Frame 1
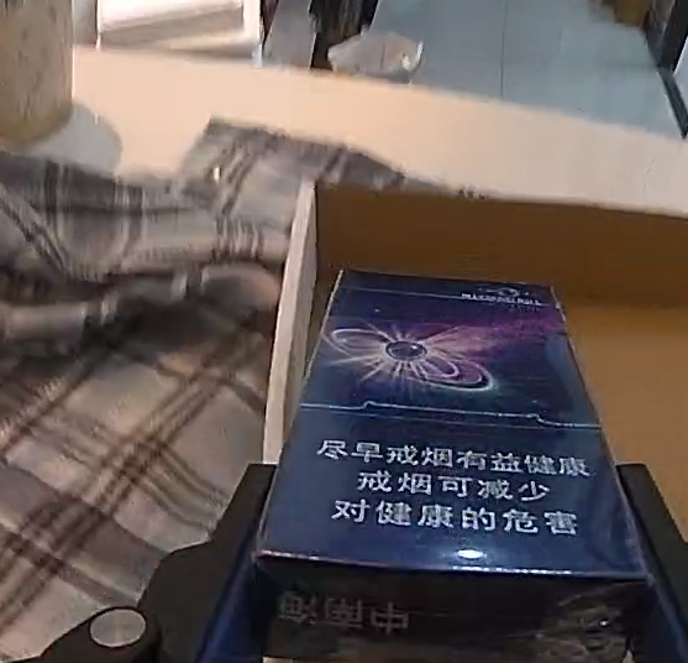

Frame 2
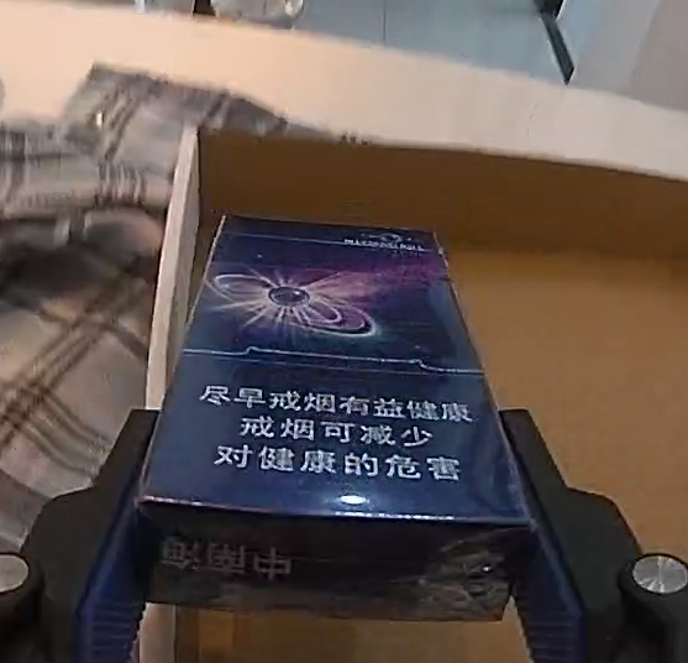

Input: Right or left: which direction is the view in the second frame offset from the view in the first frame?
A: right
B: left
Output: A
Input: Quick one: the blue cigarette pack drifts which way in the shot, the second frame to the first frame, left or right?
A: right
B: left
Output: A
